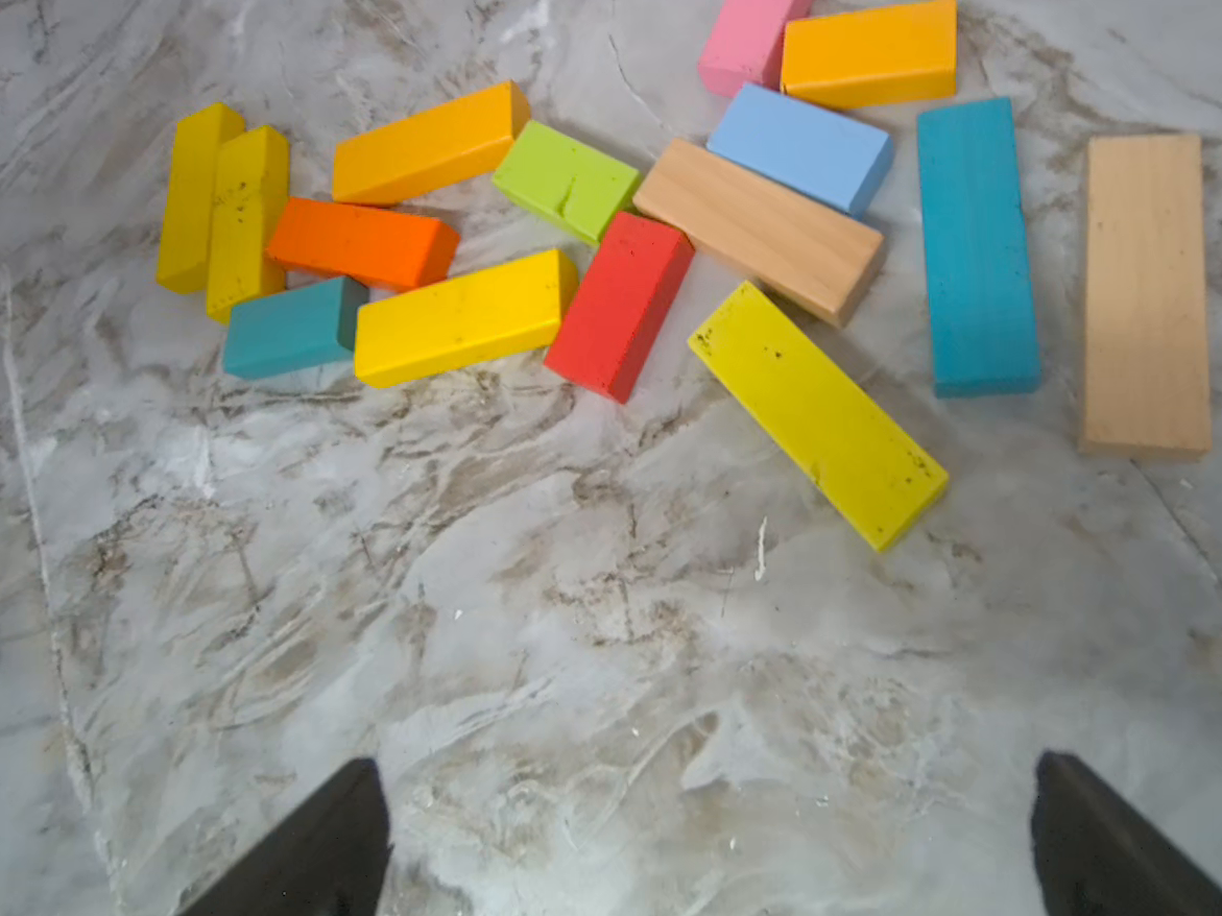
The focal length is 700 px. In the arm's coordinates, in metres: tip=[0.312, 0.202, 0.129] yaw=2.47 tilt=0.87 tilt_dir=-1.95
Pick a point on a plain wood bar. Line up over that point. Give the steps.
Plain wood bar: at (1144, 292)
Going straight down, the gripper lands at: (848, 737)
Offset right in the image ~ 0.090 m
Offset up in the image ~ 0.109 m
Image right, in the arm's axes = (cos(yaw), sin(yaw)) = (cos(2.47), sin(2.47)) = (-0.783, 0.622)
Image up, in the arm's axes = (-sin(yaw), cos(yaw)) = (-0.622, -0.783)
Move = offset right * image right + offset up * image up = 0.090 * (-0.783, 0.622) + 0.109 * (-0.622, -0.783) = (-0.138, -0.029) m
Goal = tip + move = (0.312, 0.202) + (-0.138, -0.029) = (0.174, 0.173) m
Distance to move = sqrt((-0.138)**2 + (-0.029)**2) = 0.141 m
Lined up to begin with (within 0.02 m)? 0.141 >= 0.02, so no
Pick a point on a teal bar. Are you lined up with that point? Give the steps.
Teal bar: at (975, 243)
Going straight down, the gripper lands at: (848, 737)
Offset right in the image ~ 0.048 m
Offset up in the image ~ 0.130 m
Image right, in the arm's axes = (cos(yaw), sin(yaw)) = (cos(2.47), sin(2.47)) = (-0.783, 0.622)
Image up, in the arm's axes = (-sin(yaw), cos(yaw)) = (-0.622, -0.783)
Move = offset right * image right + offset up * image up = 0.048 * (-0.783, 0.622) + 0.130 * (-0.622, -0.783) = (-0.118, -0.072) m
Goal = tip + move = (0.312, 0.202) + (-0.118, -0.072) = (0.194, 0.130) m
Distance to move = sqrt((-0.118)**2 + (-0.072)**2) = 0.138 m
Lined up (within 0.02 m)? 0.138 >= 0.02, so no
